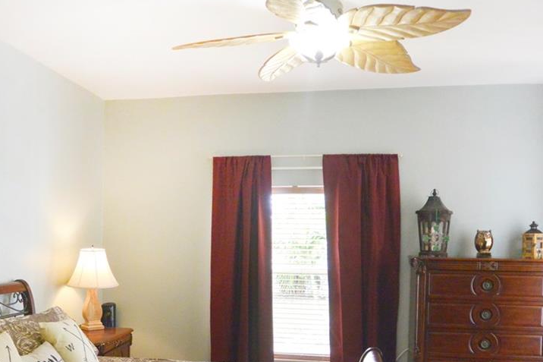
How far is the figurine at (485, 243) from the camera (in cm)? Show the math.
Edge pixels: (483, 230), (483, 258)
Real span ≈ 23.0 cm
Apparent span = 258 - 230 = 28 px
Focal length ≈ 580 px
Depth = focal length × real span / apparent span = 580 × 23.0 / 28 = 476.4 cm
